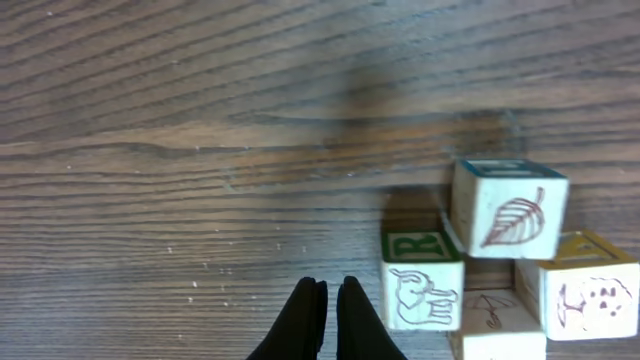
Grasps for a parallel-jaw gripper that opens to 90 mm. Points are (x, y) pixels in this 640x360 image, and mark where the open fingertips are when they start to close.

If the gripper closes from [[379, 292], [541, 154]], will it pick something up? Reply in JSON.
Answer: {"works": true}

